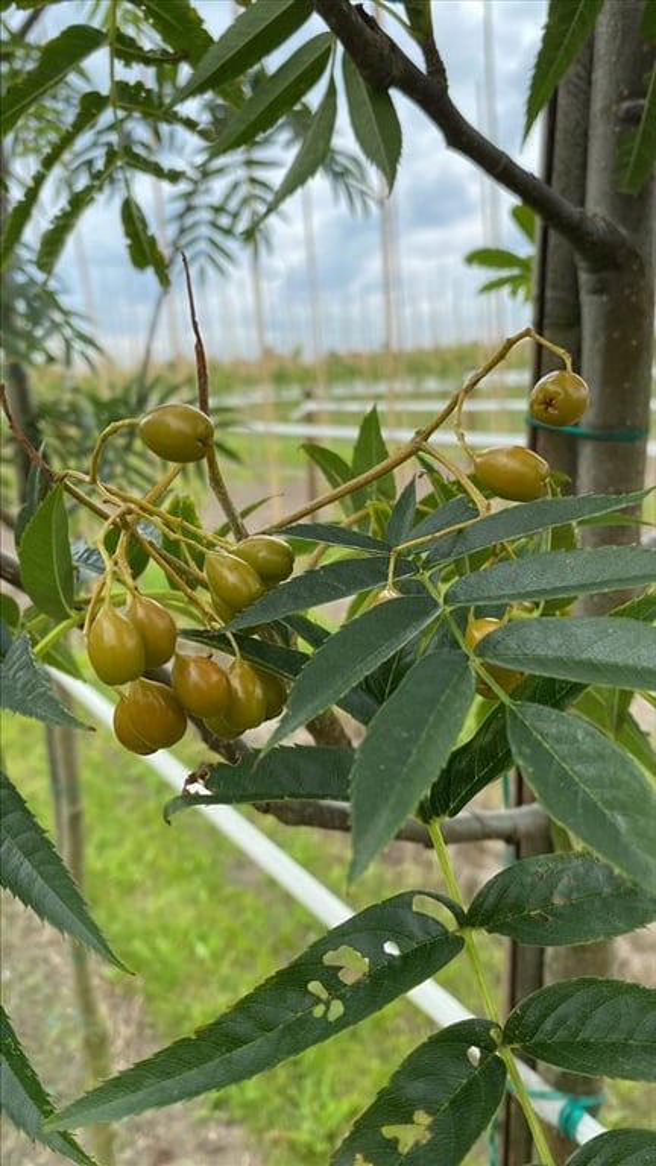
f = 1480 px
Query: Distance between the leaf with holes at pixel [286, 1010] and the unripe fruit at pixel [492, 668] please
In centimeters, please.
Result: 12.2 cm.
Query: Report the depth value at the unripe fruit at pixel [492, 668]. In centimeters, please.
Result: 46.5 cm.
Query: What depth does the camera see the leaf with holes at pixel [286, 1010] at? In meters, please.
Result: 0.436 m.
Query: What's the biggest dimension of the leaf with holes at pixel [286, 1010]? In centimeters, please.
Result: 13.0 cm.
